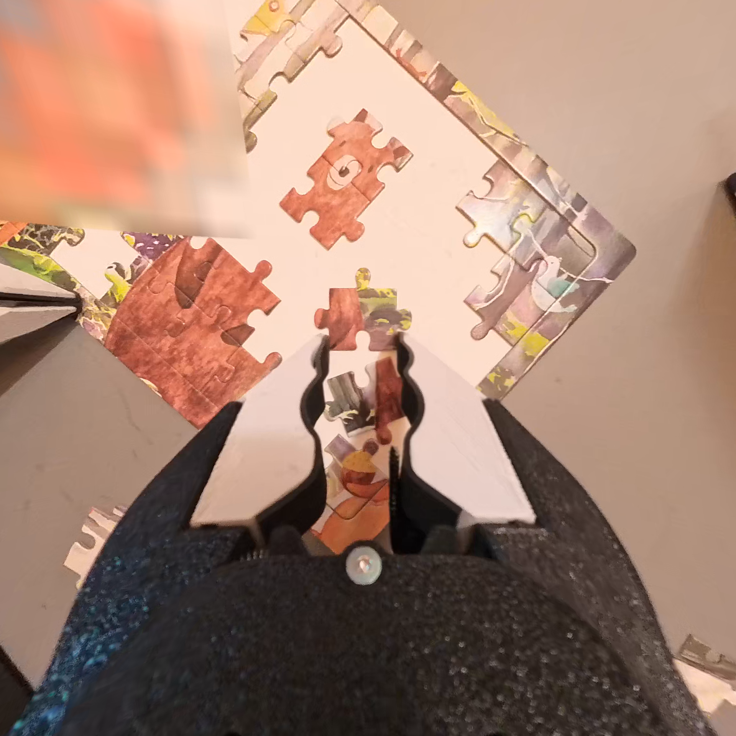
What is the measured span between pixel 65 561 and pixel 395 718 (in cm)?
21.1

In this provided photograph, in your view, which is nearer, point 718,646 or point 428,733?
point 428,733

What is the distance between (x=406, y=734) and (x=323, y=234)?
0.536ft

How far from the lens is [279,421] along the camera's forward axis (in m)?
0.086

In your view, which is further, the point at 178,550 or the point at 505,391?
the point at 505,391

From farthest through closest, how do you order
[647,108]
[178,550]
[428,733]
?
1. [647,108]
2. [178,550]
3. [428,733]

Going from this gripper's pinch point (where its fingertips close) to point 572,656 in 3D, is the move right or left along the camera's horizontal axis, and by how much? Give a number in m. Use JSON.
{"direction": "right", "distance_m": 0.029}

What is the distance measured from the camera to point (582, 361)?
0.156 meters

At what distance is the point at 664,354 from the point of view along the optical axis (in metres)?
0.156

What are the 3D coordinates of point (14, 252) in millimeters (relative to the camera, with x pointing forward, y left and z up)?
(156, 178, 58)

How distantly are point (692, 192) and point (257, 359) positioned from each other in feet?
0.761

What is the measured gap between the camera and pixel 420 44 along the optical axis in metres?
0.151

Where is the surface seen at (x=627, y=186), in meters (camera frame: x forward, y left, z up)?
(0.153, -0.129, 0.090)

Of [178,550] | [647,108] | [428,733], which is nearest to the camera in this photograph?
[428,733]

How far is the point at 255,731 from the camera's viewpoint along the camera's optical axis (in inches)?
1.44

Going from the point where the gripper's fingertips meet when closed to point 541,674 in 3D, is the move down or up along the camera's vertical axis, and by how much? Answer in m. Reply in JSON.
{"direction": "down", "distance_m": 0.055}

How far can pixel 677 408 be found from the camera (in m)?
0.157

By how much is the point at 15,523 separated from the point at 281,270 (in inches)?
7.48

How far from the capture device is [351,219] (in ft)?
0.506

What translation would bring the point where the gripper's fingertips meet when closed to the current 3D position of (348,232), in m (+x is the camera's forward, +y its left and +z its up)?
(0.002, 0.009, 0.053)

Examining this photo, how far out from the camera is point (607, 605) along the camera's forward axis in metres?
0.050

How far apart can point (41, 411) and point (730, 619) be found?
372 mm

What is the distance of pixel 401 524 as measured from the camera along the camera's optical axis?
0.524ft

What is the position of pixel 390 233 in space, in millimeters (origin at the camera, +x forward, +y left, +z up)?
(155, -11, 68)

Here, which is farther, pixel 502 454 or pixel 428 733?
pixel 502 454

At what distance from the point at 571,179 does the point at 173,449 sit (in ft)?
0.796

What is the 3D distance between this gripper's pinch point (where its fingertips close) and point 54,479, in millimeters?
177
